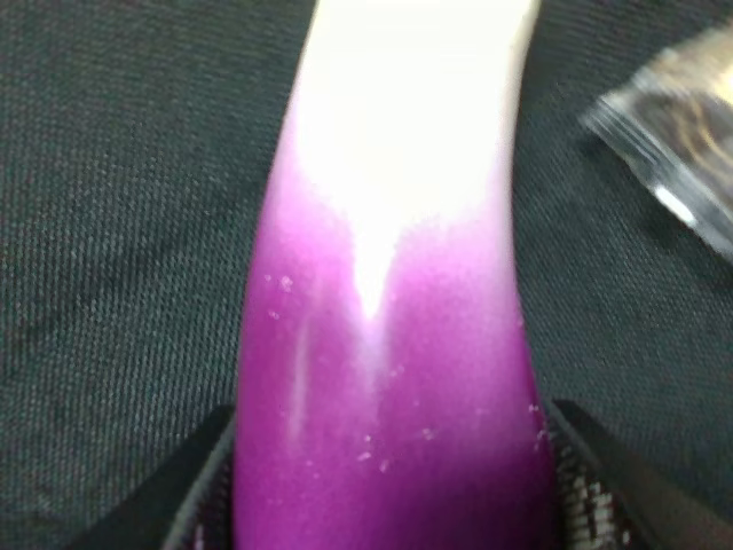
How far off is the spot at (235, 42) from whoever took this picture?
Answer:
17.2 centimetres
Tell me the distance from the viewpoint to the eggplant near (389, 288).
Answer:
8.6 centimetres
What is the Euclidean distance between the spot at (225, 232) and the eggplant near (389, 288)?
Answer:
10.5 centimetres
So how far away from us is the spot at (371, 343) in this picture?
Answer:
8.5 centimetres
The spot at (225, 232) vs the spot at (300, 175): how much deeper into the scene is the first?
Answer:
9.1 centimetres
